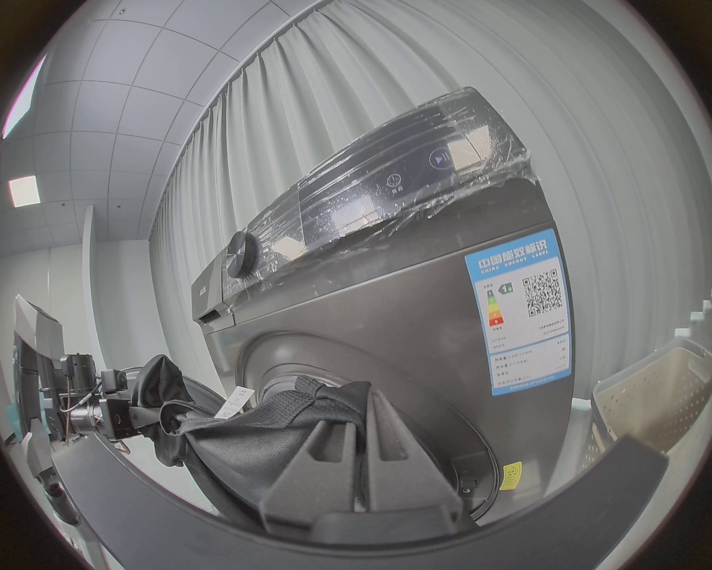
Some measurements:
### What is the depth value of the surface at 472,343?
around 12.4 cm

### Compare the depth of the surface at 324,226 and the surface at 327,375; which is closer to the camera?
the surface at 324,226

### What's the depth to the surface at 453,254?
around 12.2 cm

